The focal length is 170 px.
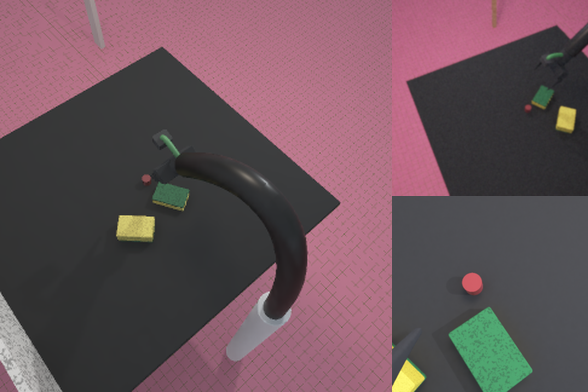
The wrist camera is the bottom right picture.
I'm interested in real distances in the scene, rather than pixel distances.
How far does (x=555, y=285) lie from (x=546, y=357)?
0.11 m

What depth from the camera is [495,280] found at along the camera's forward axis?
26.2 centimetres

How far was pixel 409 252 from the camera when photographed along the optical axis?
27.5cm

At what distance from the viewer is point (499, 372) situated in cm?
21.2

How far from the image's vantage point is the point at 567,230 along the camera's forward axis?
0.28m

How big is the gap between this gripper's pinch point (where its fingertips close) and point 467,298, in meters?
0.16

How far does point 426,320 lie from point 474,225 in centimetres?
16.6

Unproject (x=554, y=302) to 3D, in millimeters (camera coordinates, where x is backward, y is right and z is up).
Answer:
(-253, 97, -13)

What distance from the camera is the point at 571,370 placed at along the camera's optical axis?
23.4 cm

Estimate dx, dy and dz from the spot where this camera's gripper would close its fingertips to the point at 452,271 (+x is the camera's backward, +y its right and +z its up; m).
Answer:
(-0.160, -0.067, 0.056)

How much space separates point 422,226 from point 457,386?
0.25m

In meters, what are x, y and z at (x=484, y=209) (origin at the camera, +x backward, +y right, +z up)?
(-0.287, -0.010, 0.140)

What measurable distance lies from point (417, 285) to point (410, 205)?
13.9 cm

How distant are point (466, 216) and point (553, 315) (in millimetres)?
210

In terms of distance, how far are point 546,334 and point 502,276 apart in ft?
0.35

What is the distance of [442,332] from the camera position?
0.25 m

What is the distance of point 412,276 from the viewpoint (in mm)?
267

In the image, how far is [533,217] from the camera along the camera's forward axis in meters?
0.28

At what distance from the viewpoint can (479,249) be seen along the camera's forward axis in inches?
10.74

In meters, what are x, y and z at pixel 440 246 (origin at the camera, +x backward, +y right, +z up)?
(-0.275, -0.077, 0.074)
